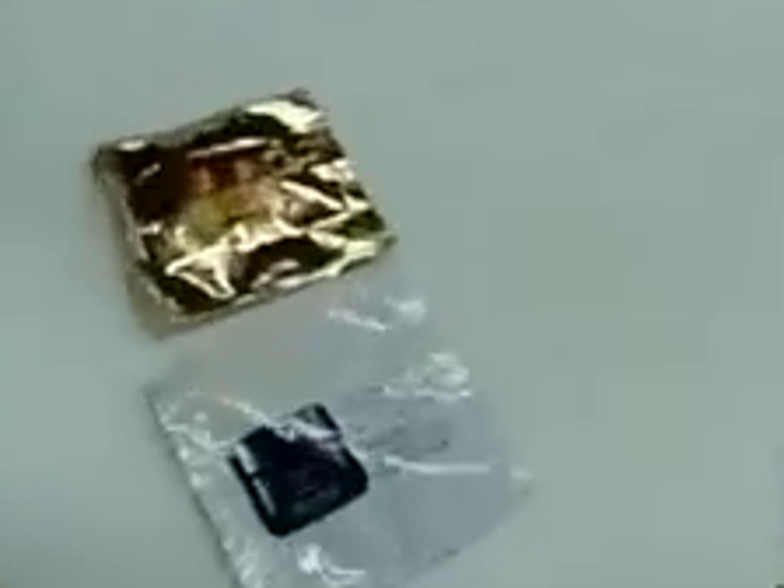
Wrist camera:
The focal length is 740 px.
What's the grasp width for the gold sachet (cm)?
Just about 6.2 centimetres.
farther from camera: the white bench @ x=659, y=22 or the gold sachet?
The white bench is further away.
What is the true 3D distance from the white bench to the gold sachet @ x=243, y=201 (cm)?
It comes to 17.2 centimetres.
